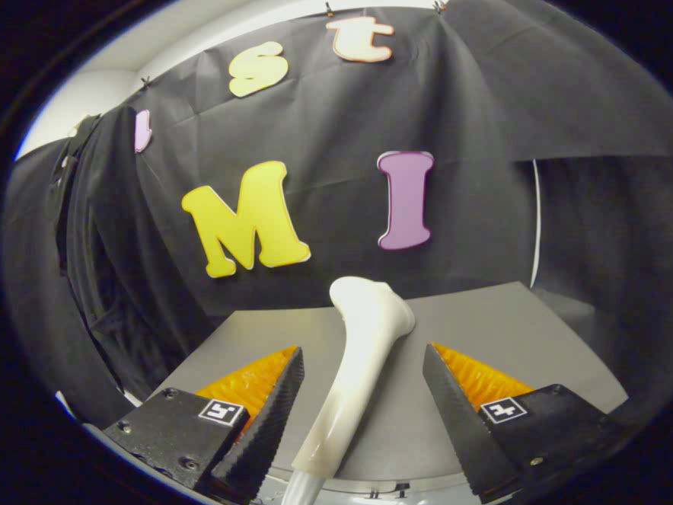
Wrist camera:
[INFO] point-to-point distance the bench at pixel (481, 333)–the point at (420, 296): 52.4 cm
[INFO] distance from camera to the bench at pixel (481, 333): 21.7 cm
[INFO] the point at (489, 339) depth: 20.3 cm
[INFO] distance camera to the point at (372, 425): 14.4 cm
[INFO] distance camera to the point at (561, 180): 32.1 cm
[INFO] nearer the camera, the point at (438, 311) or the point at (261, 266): The point at (438, 311)
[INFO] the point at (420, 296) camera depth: 72.6 cm
